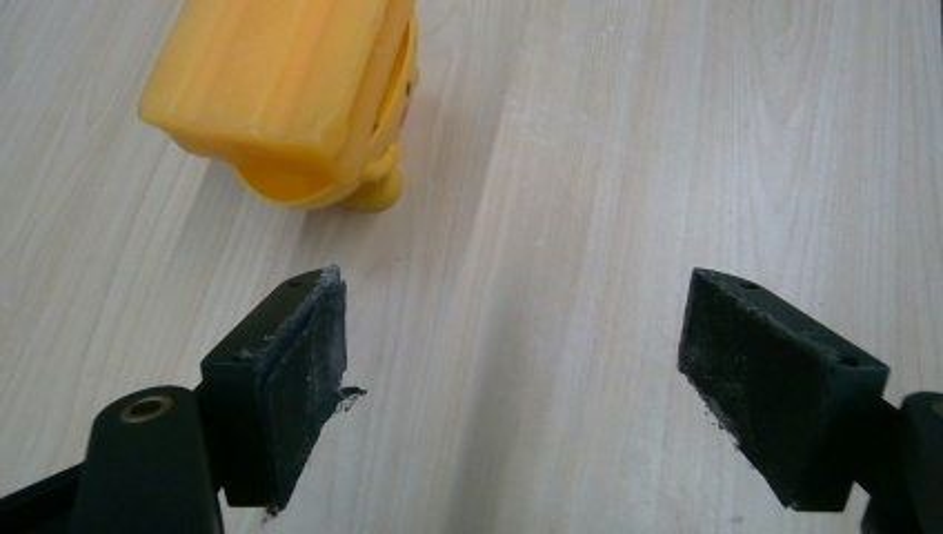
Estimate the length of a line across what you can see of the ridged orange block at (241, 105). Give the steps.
Actual size ≈ 9.0 cm
Endpoints: (141, 105), (408, 105)
Size in the image = 408 - 141 = 267 px
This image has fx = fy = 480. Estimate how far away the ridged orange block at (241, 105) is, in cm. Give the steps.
Distance from the camera = focal length · actual size / size in the image = 480 · 9.0 / 267 = 16.2 cm
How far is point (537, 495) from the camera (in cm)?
19.1
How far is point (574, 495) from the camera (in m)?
0.190
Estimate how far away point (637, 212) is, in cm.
21.8
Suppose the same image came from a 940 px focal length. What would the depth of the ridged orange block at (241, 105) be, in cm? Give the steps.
Distance from the camera = focal length · actual size / size in the image = 940 · 9.0 / 267 = 31.7 cm
